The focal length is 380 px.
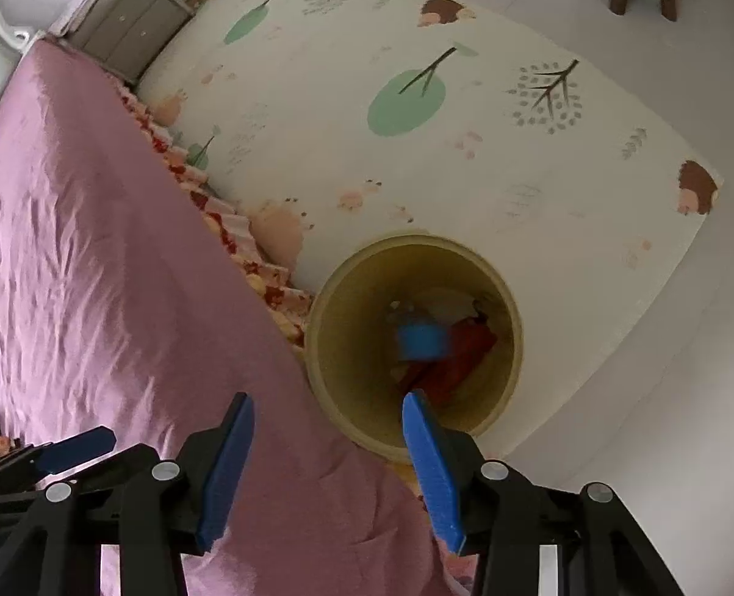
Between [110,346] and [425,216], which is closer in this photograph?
[110,346]

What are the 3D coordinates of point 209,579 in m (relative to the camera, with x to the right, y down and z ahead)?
(-0.119, 0.226, 0.216)

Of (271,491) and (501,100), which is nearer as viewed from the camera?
(271,491)

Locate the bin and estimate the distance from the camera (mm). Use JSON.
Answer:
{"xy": [501, 335], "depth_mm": 626}

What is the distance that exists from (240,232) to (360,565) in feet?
2.154

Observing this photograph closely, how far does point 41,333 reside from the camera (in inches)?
14.13

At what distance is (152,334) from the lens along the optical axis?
31.0 centimetres

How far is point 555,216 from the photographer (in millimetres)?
647

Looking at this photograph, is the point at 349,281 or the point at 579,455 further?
the point at 579,455

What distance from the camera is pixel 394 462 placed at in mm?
432

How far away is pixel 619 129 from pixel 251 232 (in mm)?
888

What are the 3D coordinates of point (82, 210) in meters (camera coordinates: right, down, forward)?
(-0.366, -0.119, 0.374)

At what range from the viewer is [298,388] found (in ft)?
1.414

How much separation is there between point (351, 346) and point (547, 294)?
0.374m

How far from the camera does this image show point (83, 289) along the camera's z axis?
331mm

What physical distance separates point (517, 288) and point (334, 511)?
0.523 meters

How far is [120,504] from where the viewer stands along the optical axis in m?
0.062

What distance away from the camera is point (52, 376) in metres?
0.338
